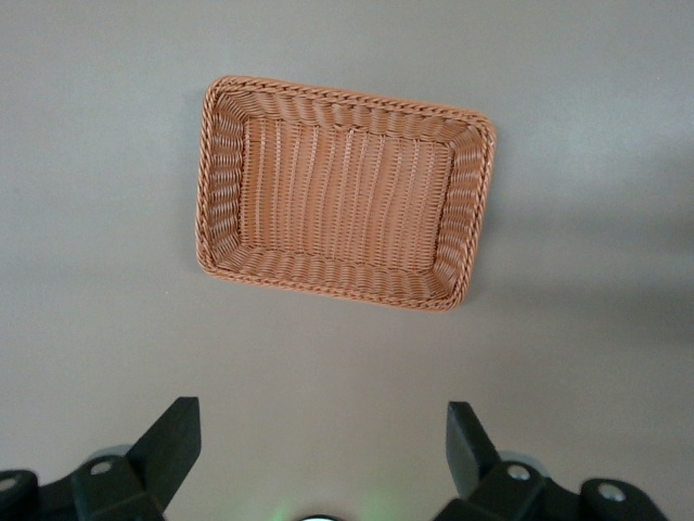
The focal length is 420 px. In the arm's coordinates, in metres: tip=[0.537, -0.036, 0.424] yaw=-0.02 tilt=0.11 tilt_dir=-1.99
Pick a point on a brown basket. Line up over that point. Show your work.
Brown basket: at (342, 191)
Going straight down, the gripper lands at: (356, 251)
Offset right in the picture ≈ -0.018 m
Offset up in the picture ≈ 0.081 m
Picture right, in the arm's axes = (cos(yaw), sin(yaw)) = (cos(-0.02), sin(-0.02)) = (1.000, -0.020)
Picture up, in the arm's axes = (-sin(yaw), cos(yaw)) = (0.020, 1.000)
Move = offset right × picture right + offset up × picture up = -0.018 × (1.000, -0.020) + 0.081 × (0.020, 1.000) = (-0.016, 0.081) m
New position = tip + move = (0.537, -0.036) + (-0.016, 0.081) = (0.521, 0.045) m
Length of the move = √((-0.016)² + 0.081²) = 0.083 m
Lined up before the move (within 0.02 m)? 0.083 ≥ 0.02, so no
